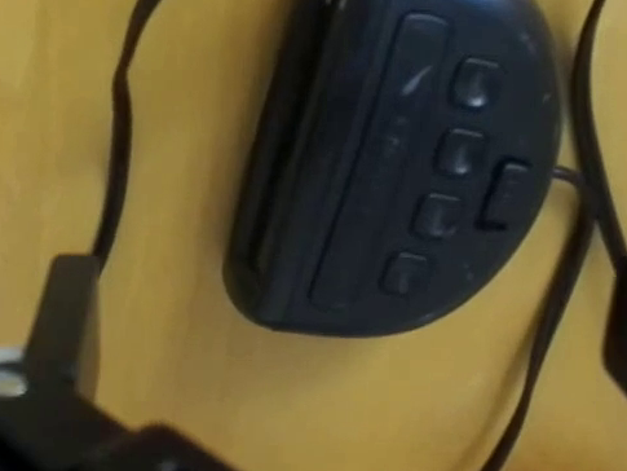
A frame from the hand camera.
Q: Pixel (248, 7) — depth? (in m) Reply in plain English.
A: The z-distance from the camera to pixel (248, 7) is 0.237 m.
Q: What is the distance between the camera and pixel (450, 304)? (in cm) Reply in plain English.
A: The camera is separated from pixel (450, 304) by 23.5 cm.
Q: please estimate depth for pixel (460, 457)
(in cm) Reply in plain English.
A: From where the picture was taken, pixel (460, 457) is about 29.9 cm away.
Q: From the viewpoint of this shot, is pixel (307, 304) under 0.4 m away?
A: yes
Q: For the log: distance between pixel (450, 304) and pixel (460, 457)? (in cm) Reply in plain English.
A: The Euclidean distance from pixel (450, 304) to pixel (460, 457) measures 8.2 cm.
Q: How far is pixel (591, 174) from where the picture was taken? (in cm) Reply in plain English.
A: The z-distance from the camera to pixel (591, 174) is 26.5 cm.
